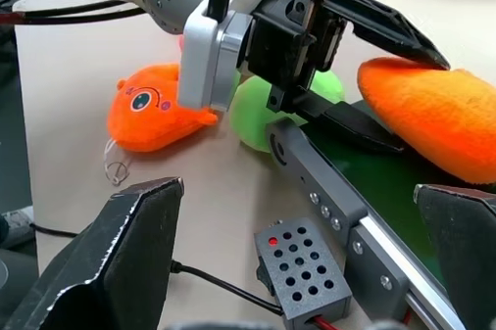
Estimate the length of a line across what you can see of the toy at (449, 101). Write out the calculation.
Real size: about 4.6 cm
Edge pixels: (417, 150), (469, 72)
Size in pixels = sqrt((469 - 417)^2 + (150 - 72)^2) = 94 px
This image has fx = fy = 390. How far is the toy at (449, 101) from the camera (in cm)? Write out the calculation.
Depth = focal length * real size / size in pixels = 390 * 4.6 / 94 = 19.1 cm
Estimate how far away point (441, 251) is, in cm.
9.1
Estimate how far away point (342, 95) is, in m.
0.329
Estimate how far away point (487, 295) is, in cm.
7.4
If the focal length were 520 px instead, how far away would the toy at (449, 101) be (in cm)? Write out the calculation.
Depth = focal length * real size / size in pixels = 520 * 4.6 / 94 = 25.4 cm
